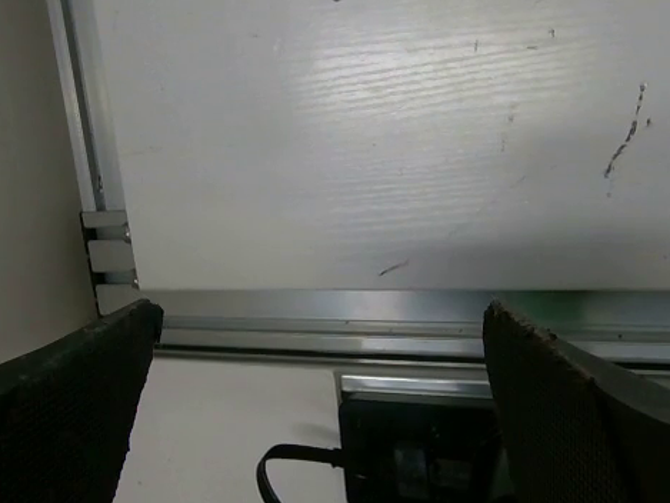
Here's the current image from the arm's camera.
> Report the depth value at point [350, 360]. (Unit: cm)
around 30.3cm
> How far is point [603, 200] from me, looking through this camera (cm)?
around 24.5cm
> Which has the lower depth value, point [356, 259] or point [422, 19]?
point [422, 19]
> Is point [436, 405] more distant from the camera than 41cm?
no
